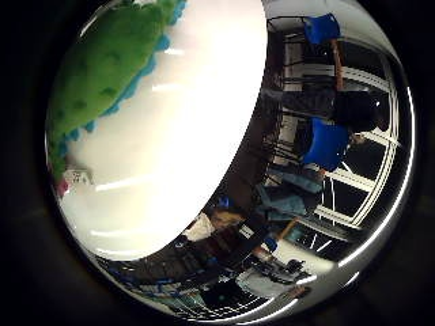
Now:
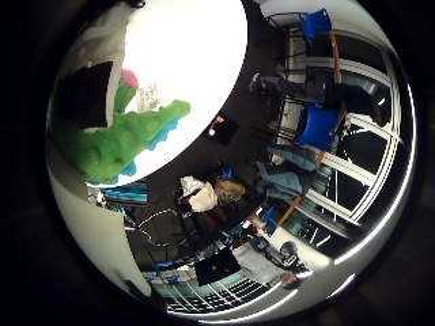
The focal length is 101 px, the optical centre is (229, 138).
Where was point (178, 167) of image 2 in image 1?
hidden
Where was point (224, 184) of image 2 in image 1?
[222, 216]
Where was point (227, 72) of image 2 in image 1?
[237, 100]
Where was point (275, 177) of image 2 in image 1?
[278, 203]
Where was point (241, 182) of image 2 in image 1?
[240, 211]
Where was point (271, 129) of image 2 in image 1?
[269, 145]
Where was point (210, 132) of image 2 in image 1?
hidden
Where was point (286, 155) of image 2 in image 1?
[288, 177]
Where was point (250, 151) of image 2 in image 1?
[248, 170]
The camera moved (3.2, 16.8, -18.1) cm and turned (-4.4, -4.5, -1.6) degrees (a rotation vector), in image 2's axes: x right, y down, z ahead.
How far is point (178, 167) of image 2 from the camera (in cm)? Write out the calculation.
In image 1: hidden, so can't triangulate
Depth by eye ≈ 104.4 cm
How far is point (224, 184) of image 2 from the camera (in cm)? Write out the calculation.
In image 1: (222, 216)
Lens distortion: too large to triangulate
Depth by eye ≈ 101.6 cm
